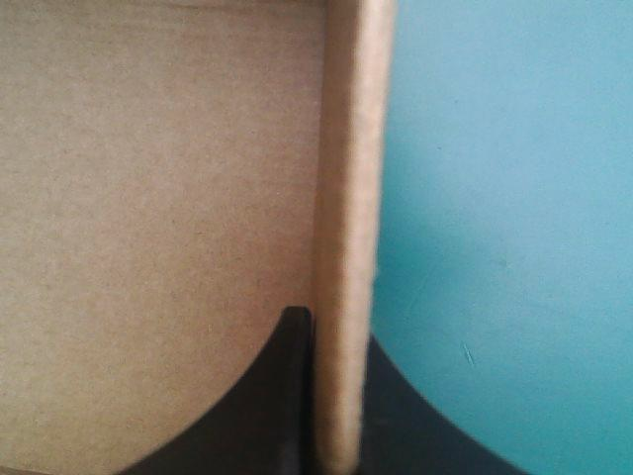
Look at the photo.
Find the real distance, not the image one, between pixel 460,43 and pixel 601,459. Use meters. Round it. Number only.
0.16
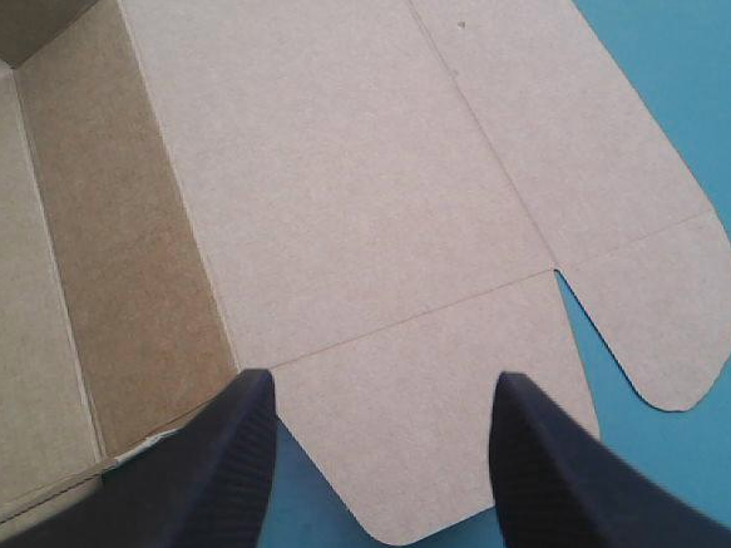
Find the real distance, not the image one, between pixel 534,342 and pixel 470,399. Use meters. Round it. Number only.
0.05
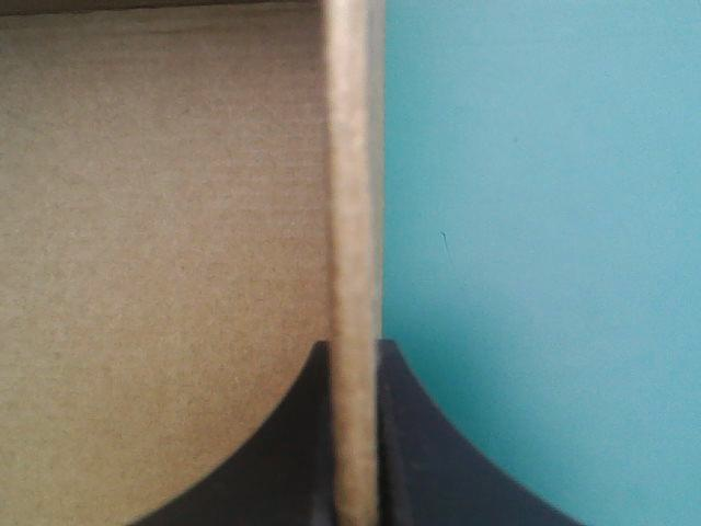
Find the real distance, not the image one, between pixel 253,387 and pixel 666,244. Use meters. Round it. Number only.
0.30
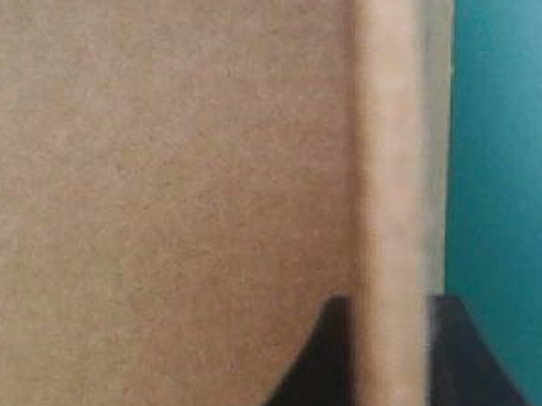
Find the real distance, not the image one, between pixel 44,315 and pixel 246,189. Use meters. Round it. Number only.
0.05
